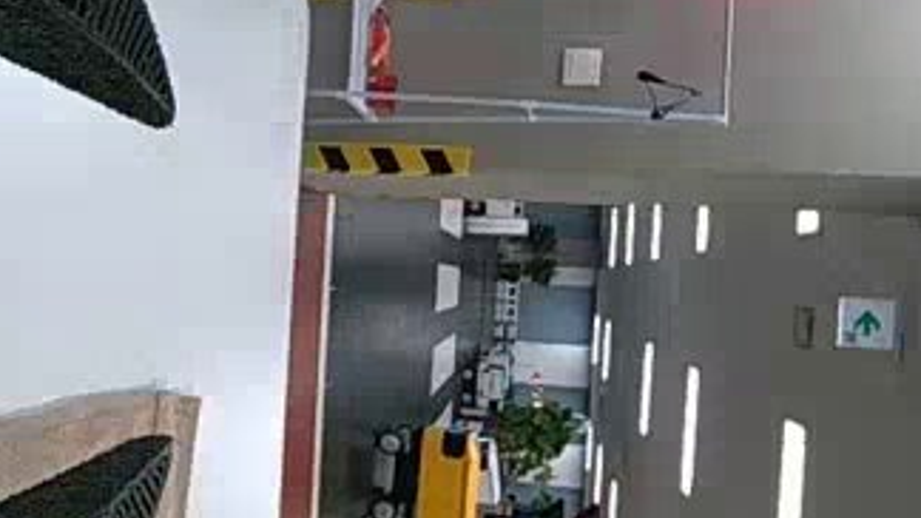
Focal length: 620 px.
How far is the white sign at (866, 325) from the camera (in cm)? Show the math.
True span ~ 21.6 cm
Edge pixels: (866, 300), (866, 348)
Apparent span = 348 - 300 = 48 px
Distance from the camera = focal length * true span / apparent span = 620 * 21.6 / 48 = 279.0 cm
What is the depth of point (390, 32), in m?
2.209
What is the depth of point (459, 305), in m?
8.460
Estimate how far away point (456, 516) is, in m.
4.072
